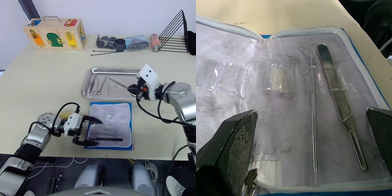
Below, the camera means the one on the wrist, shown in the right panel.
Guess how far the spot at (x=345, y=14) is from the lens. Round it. 22 cm.
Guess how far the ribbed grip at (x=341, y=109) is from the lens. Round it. 10 cm.
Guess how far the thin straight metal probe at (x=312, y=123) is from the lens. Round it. 10 cm.
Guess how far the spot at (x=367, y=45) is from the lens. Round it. 17 cm.
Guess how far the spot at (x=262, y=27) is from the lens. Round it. 19 cm.
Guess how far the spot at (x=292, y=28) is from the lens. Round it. 19 cm.
